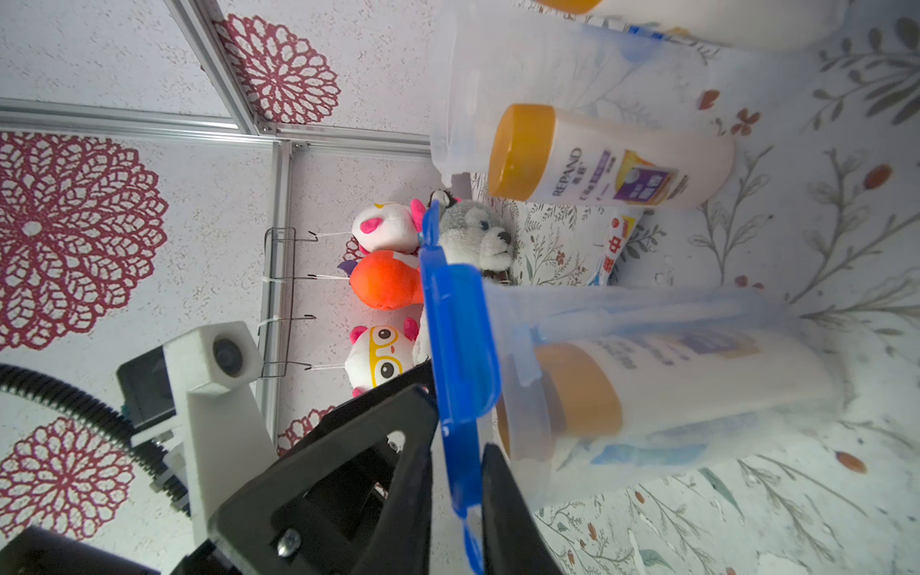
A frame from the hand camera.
**Question:** Fingertips: closer than 4cm to the filled jar located at <672, 379>?
[A] No [B] Yes
**Answer:** A

